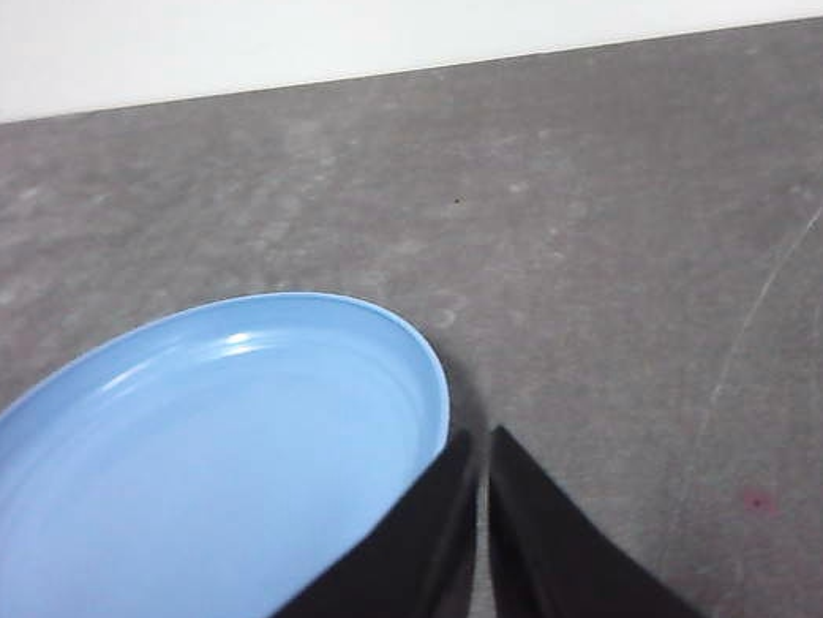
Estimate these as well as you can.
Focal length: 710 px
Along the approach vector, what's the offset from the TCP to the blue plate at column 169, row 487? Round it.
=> 0.14m more.
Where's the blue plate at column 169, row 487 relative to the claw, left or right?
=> That's left.
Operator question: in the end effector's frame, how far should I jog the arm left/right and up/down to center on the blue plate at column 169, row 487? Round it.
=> Go 0.13m left and 0.11m down.
